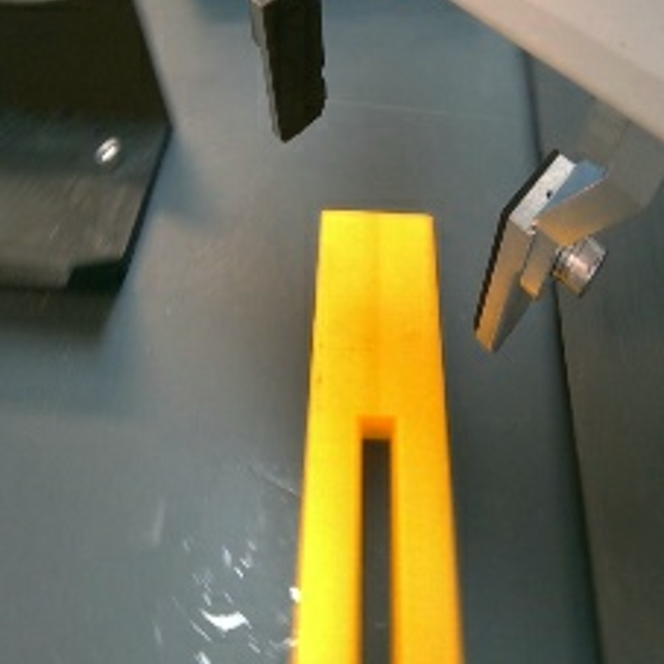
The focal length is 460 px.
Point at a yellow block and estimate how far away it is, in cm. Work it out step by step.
Location: (378, 346)
Opposite edges: (308, 438), (446, 438)
Apparent size = 446 - 308 = 138 px
Physical size ≈ 5.1 cm
Depth = focal length · physical size / apparent size = 460 · 5.1 / 138 = 17.0 cm
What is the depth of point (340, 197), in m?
0.24
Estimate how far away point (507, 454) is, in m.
0.19
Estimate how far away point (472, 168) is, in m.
0.25
